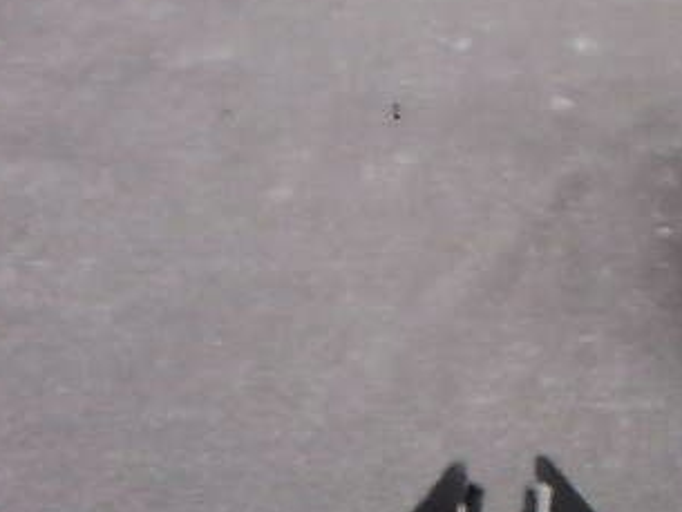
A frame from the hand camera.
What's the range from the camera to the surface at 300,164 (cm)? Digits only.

43.1

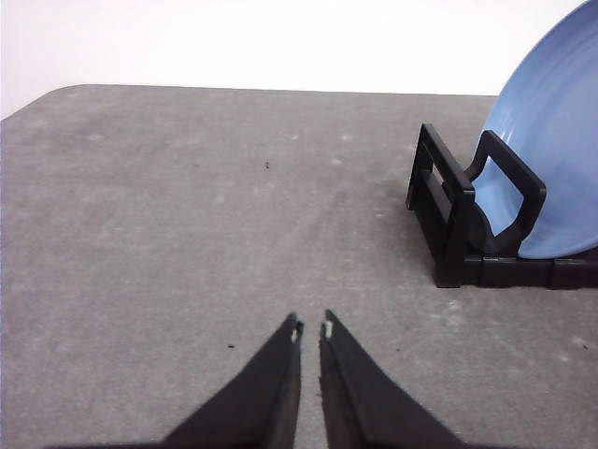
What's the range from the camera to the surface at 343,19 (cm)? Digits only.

65.7

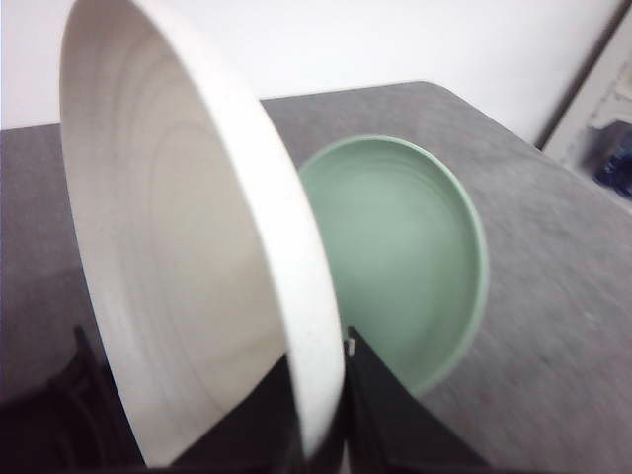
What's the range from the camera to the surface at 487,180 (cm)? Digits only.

68.9

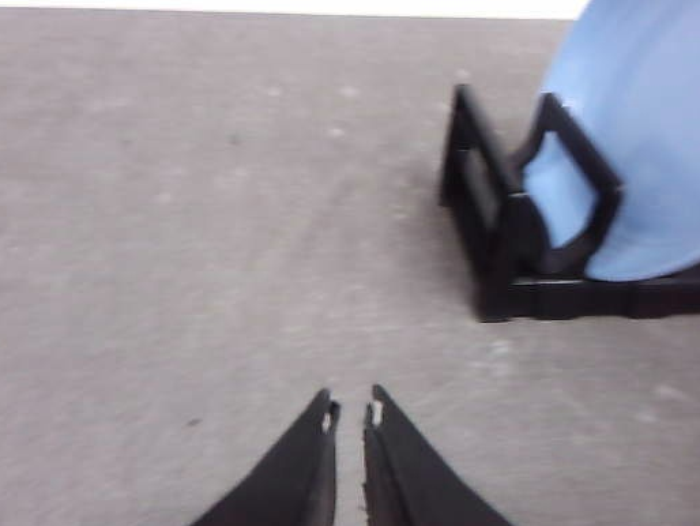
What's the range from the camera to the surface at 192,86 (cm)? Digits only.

53.3

